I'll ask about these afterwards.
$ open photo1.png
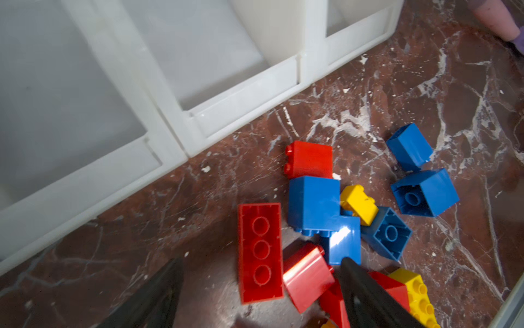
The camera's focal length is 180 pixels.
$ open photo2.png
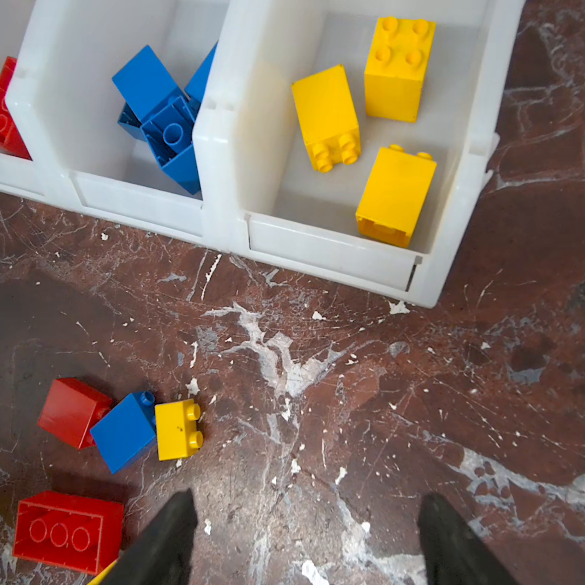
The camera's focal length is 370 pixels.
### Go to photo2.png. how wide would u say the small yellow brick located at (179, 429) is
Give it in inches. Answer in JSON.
{"value_in": 1.0}

